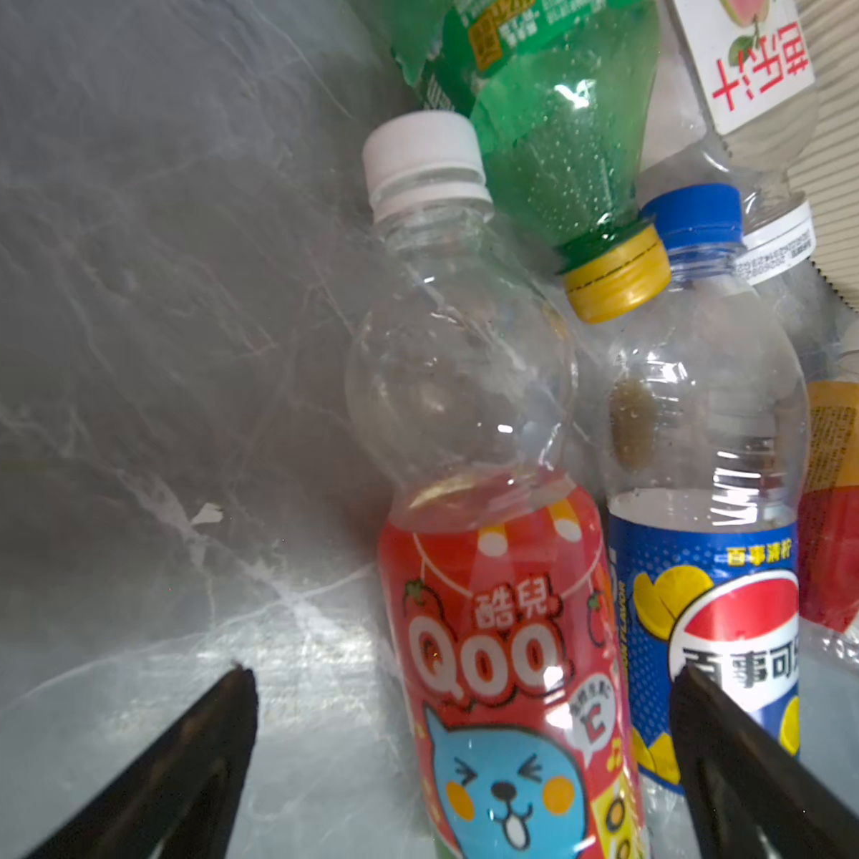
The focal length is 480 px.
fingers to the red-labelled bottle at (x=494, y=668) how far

About 0.015 m straight-line.

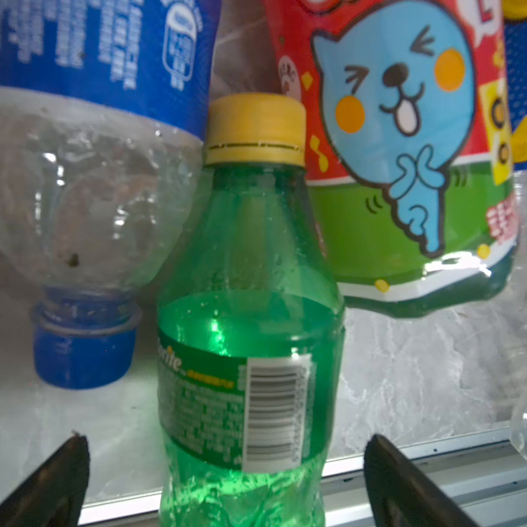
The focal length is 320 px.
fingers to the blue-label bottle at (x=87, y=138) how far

About 0.087 m straight-line.

